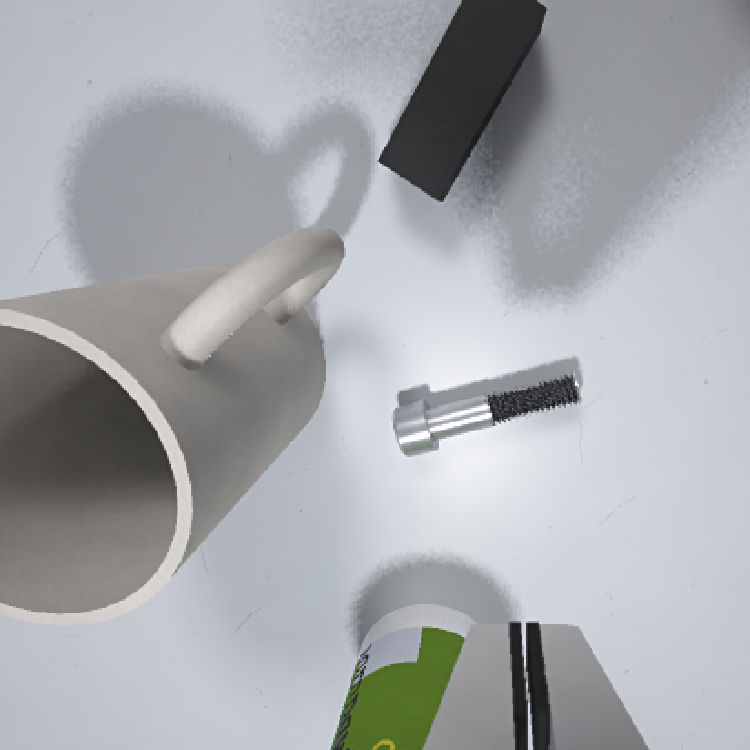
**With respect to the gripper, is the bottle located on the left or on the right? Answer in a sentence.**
Pretty sure it's left.

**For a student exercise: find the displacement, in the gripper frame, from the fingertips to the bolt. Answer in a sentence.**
1.0 cm left, 0.8 cm up and 10.9 cm forward to get there.

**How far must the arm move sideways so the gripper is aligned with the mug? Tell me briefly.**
Looks like 12.8 cm left.

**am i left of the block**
no

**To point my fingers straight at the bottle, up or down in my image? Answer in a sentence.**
Shift down.

